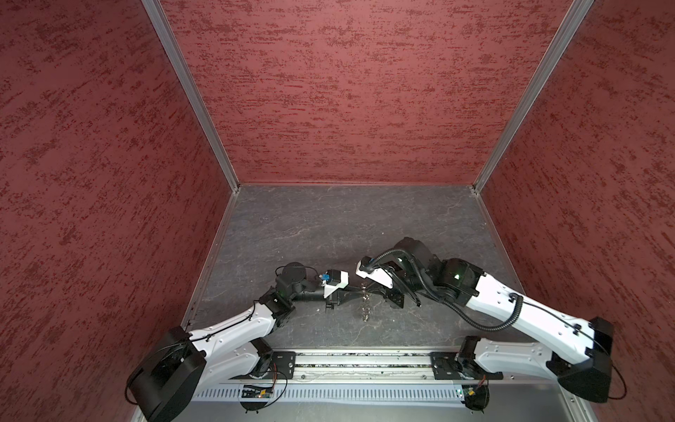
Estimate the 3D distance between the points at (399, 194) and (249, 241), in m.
0.703
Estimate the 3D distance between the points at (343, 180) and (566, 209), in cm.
85.4
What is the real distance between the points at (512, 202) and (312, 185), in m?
0.872
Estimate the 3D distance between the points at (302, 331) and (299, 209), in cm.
51.7
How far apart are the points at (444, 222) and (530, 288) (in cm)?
38.2
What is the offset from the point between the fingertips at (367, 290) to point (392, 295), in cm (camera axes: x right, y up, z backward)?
5.2, 1.7, 9.0
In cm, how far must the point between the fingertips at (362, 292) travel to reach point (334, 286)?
11.5
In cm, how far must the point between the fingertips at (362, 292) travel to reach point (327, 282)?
13.4
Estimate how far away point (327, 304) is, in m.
0.640
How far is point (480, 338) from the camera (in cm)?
66.6
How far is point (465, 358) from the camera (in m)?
0.653
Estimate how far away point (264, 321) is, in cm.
56.9
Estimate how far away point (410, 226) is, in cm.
109.6
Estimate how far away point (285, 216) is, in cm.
112.1
